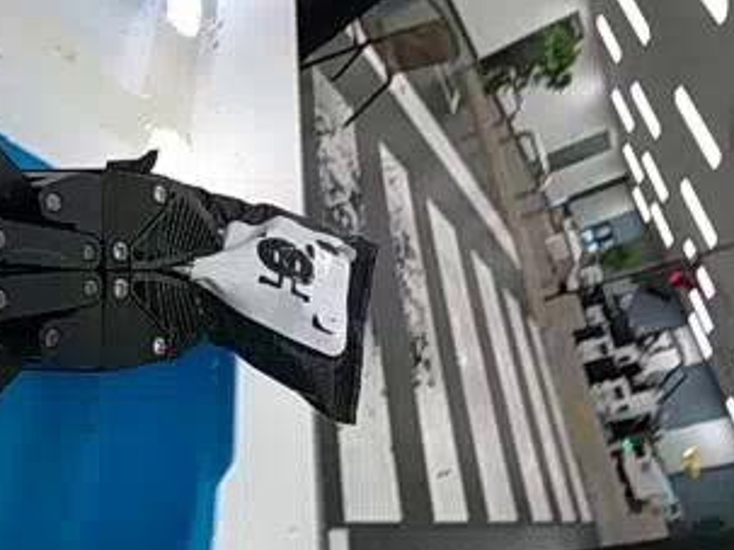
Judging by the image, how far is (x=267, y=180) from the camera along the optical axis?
0.532m

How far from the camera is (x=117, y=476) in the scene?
26.3cm

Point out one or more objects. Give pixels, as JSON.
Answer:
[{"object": "black package", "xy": [352, 330]}]

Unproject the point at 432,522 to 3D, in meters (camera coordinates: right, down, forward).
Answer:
(0.280, 1.056, 2.244)

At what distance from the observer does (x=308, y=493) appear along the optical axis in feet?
1.384

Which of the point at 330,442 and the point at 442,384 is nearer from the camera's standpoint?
the point at 330,442

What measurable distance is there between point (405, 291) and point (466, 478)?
3.386ft

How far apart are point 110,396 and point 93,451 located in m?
0.029

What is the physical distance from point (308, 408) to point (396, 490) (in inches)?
69.49

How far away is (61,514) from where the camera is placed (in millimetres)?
252

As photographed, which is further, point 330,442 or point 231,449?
point 330,442

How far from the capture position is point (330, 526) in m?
1.635

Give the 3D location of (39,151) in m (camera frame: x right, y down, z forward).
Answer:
(-0.191, -0.072, 0.312)

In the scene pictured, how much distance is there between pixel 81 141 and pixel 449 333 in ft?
10.101

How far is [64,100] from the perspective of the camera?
1.119 feet

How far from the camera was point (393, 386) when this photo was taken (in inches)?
93.00

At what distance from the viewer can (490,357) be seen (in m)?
4.014

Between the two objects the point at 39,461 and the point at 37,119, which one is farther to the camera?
the point at 37,119
